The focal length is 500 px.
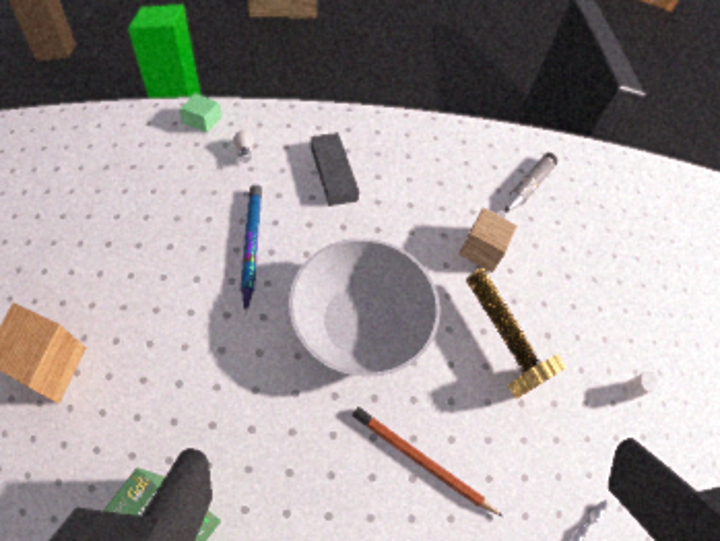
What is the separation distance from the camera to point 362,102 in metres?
1.85

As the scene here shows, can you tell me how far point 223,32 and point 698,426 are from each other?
88.53 inches

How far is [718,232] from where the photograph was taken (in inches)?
19.80

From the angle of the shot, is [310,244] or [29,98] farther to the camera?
[29,98]

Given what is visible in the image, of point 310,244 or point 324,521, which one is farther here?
point 310,244

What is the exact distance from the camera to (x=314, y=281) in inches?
15.37

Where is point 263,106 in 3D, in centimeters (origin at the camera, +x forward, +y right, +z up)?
(50.7, -10.2, 17.7)

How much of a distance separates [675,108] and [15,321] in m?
2.81

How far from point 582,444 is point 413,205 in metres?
0.26

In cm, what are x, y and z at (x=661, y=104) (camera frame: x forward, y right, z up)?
(214.7, 155.0, 88.0)

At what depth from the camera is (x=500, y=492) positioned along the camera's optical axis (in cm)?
34.4

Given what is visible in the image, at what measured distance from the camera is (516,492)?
345 mm

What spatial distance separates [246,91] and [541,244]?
5.409 feet

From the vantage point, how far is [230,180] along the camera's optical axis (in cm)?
45.6

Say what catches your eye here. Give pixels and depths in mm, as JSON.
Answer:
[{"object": "block", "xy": [487, 240], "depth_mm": 408}, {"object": "bowl", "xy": [364, 306], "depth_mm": 402}, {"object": "cap", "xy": [640, 385], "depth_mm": 368}, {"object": "pencil", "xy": [423, 461], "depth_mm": 343}, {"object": "cube", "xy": [36, 352], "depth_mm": 306}, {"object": "marker", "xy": [250, 244], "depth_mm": 411}]

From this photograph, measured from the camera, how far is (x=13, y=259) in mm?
395

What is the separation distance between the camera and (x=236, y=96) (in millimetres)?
1814
